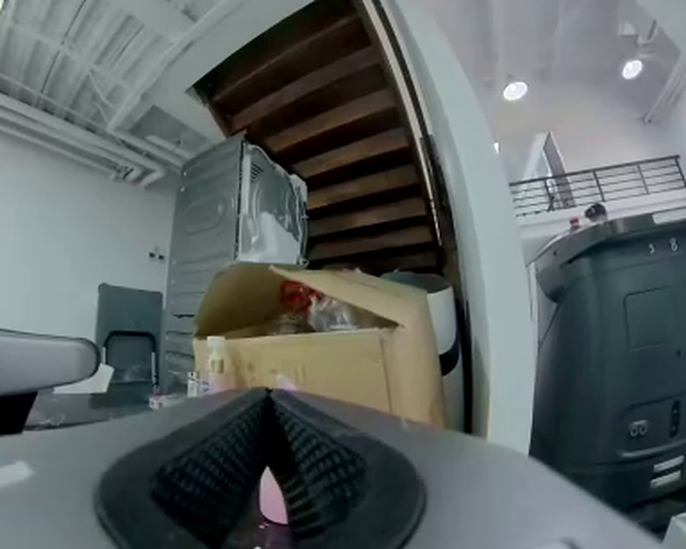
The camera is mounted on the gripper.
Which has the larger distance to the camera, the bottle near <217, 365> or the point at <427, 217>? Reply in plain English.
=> Between the bottle near <217, 365> and the point at <427, 217>, the object deeper in the scene is the point at <427, 217>.
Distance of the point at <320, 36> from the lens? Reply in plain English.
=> Judging by eye, the point at <320, 36> is 4.0 ft from the camera.
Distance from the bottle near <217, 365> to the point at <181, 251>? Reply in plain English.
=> The bottle near <217, 365> lies at a distance from the point at <181, 251> of about 2.8 ft.
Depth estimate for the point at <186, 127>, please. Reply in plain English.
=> The image puts the point at <186, 127> at a depth of 6.4 ft.
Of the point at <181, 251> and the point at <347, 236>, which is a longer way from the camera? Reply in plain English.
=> For the point at <181, 251> versus the point at <347, 236>, the deeper object is the point at <347, 236>.
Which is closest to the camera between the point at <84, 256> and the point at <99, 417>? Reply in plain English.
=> In this photo, of the point at <84, 256> and the point at <99, 417>, the one closer to the camera is the point at <99, 417>.
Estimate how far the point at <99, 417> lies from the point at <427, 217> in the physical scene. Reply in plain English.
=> The 3D distance between the point at <427, 217> and the point at <99, 417> comes to 7.1 ft.
